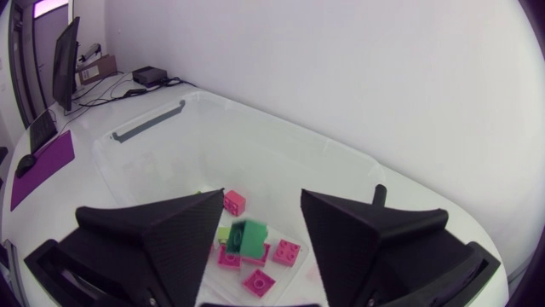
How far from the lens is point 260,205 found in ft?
0.960

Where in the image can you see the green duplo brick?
(248, 237)

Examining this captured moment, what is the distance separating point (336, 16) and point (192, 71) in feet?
2.041

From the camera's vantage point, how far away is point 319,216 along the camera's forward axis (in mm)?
88

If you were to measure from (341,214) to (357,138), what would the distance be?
0.469 metres

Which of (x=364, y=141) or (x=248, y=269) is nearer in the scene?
(x=248, y=269)

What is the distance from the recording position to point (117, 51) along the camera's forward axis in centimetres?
130.6

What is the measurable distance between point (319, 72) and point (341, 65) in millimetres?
64

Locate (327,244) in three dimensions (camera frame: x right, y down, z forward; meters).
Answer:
(0.029, 0.047, 0.078)

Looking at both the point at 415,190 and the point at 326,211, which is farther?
the point at 415,190

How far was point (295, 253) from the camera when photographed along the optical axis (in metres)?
0.240

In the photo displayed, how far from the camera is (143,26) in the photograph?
857 mm

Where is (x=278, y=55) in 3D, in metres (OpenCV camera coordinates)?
(0.037, -0.246, 0.505)

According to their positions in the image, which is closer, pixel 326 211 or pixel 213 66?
pixel 326 211

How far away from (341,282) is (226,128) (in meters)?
0.238

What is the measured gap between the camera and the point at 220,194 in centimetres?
10.5

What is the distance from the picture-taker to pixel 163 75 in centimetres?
81.0

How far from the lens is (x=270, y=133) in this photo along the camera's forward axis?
233mm
